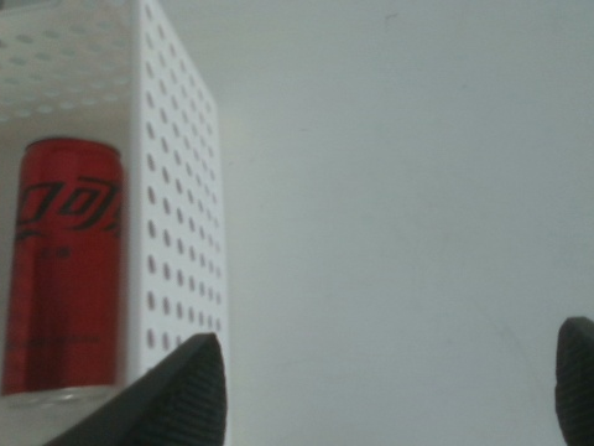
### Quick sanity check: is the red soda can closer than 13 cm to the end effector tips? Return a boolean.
false

